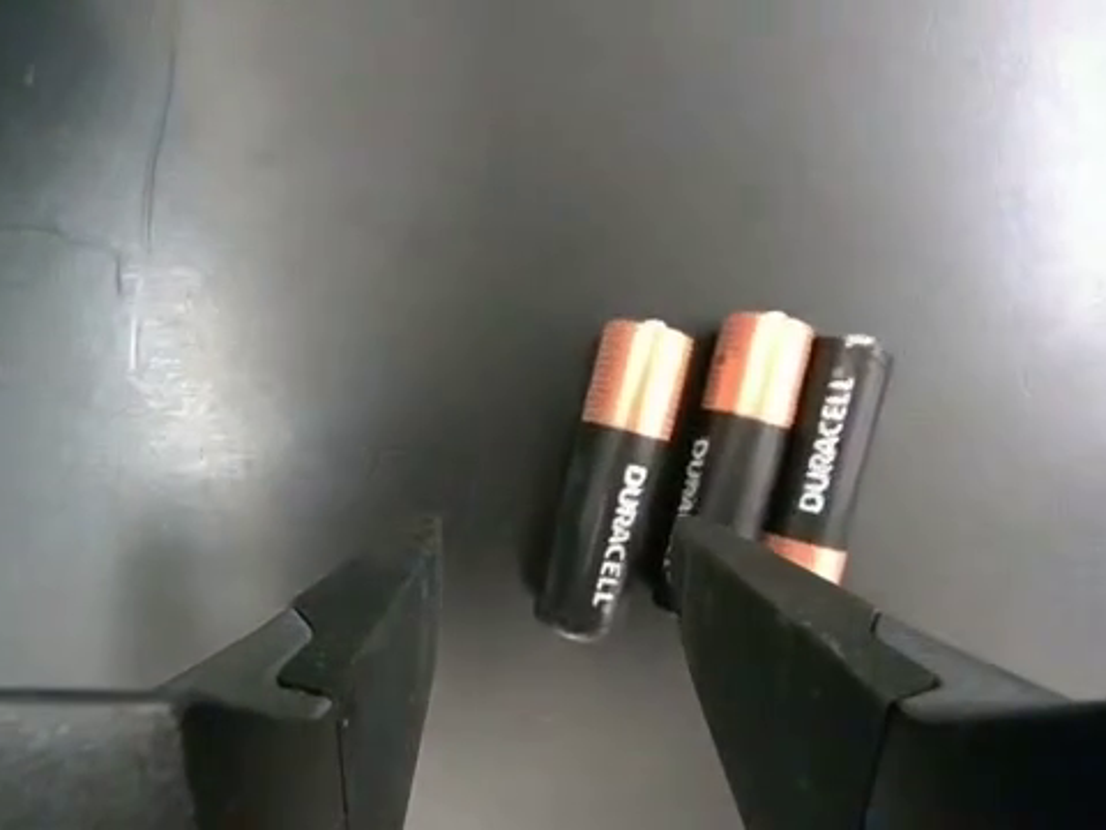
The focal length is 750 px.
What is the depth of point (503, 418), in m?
0.125
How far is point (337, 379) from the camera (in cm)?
12.2
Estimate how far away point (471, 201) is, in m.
0.123
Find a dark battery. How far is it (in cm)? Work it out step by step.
Location: (609, 494)
Edge pixels: (576, 636), (650, 322)
Span in pixels = √((650 − 576)² + (636 − 322)²) = 323 px
Physical span ≈ 5.1 cm
Distance from the camera = focal length × physical span ÷ span in pixels = 750 × 5.1 ÷ 323 = 11.8 cm
